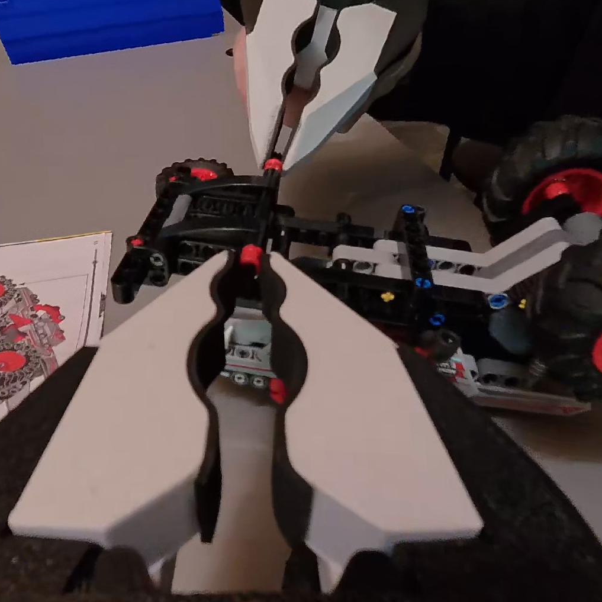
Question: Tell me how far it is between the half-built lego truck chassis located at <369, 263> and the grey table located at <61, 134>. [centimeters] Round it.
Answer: The distance is about 38 cm.

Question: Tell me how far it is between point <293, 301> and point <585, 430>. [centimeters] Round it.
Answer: The distance is about 17 cm.

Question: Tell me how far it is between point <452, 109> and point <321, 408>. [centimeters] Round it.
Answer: The distance is about 34 cm.

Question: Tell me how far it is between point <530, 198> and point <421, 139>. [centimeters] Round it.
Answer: The distance is about 29 cm.

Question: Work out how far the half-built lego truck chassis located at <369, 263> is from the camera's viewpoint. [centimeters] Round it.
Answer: Approximately 18 cm.

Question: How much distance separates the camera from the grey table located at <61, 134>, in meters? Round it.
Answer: Roughly 0.42 m.

